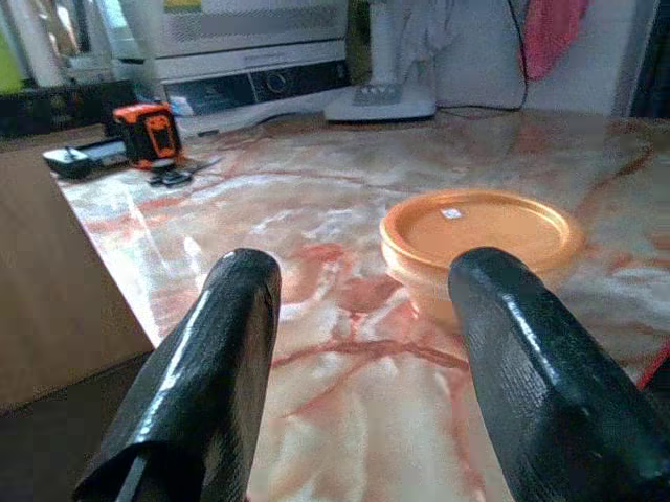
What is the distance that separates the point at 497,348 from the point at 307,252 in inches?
11.74

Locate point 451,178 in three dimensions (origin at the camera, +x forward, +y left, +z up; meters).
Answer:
(0.501, -0.134, 0.084)

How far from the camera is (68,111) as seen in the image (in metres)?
0.931

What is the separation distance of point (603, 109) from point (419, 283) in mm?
784

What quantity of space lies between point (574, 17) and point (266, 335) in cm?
94.5

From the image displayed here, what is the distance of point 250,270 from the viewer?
9.0cm

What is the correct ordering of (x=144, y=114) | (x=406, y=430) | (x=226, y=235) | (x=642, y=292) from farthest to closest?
(x=144, y=114)
(x=226, y=235)
(x=642, y=292)
(x=406, y=430)

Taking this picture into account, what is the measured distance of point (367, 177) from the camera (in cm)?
52.9

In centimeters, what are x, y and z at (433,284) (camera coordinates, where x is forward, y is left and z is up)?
(23.2, -5.2, -1.9)

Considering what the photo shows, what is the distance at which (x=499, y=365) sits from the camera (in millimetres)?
76

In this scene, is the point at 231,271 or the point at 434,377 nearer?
the point at 231,271

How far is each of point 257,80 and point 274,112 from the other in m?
0.092

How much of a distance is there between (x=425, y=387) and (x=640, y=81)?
0.860m

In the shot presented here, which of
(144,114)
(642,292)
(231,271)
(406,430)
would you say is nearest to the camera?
(231,271)

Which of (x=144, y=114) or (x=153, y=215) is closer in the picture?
(x=153, y=215)

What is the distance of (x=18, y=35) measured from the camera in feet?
2.962

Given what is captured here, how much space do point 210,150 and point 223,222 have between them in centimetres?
33.3

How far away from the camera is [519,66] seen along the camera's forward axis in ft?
2.919

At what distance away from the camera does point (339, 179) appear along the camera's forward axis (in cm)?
53.0

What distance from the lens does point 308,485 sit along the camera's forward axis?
18.5 cm

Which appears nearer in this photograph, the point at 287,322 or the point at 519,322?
the point at 519,322

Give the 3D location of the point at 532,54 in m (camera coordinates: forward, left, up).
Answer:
(0.852, -0.392, 0.393)

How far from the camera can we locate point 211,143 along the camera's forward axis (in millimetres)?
769
